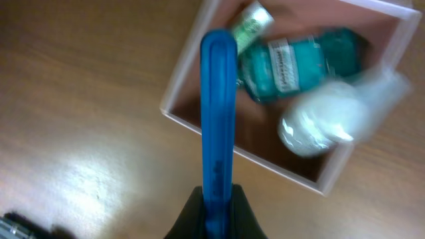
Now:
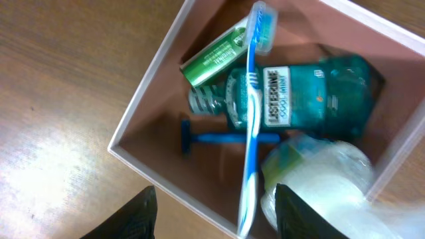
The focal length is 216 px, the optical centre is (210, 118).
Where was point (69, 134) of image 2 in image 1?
[124, 126]
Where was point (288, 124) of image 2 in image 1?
[298, 88]
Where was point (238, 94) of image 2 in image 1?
[255, 70]
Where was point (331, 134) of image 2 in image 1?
hidden
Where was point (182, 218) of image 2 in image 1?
hidden
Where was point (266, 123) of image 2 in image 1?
[280, 90]
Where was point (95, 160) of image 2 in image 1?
[146, 144]
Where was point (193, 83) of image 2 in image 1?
hidden
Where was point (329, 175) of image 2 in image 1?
[325, 98]
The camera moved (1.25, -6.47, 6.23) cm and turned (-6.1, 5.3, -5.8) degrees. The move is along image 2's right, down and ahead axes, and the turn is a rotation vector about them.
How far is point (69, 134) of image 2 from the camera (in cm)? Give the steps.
In image 1: (124, 126)
Lens distortion: small
Corrected for the turn = (124, 126) rotated by (6.1, -5.3, 5.8) degrees = (100, 93)
Parallax in y = 93 - 134 = -41 px
Pixels from centre = 93 - 118 = -25 px
Depth = (focal length · move down - pixels from centre · move ahead) / parallax = (216 · (-6.47) - (-25) · 6.23) / (-41) = (-1397.52 - (-155.75)) / (-41) = -1241.77 / (-41) = 30.3 cm
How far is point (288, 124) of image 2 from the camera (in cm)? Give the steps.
In image 1: (298, 88)
Lens distortion: small
Corrected for the turn = (298, 88) rotated by (6.1, -5.3, 5.8) degrees = (281, 74)
Parallax in y = 74 - 124 = -50 px
Pixels from centre = 74 - 118 = -44 px
Depth = (focal length · move down - pixels from centre · move ahead) / parallax = (216 · (-6.47) - (-44) · 6.23) / (-50) = (-1397.52 - (-274.12)) / (-50) = -1123.4 / (-50) = 22.5 cm
